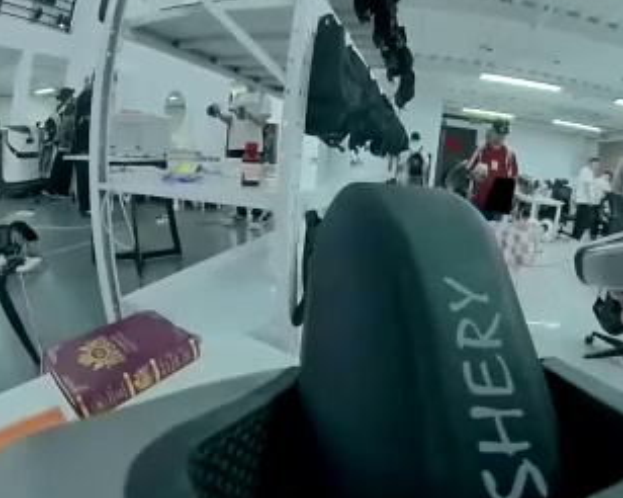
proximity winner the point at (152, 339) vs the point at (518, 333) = the point at (518, 333)
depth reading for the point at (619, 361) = 50.4 inches
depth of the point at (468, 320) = 3.4 inches
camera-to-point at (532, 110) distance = 138.1 inches
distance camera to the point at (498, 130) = 90.8 inches
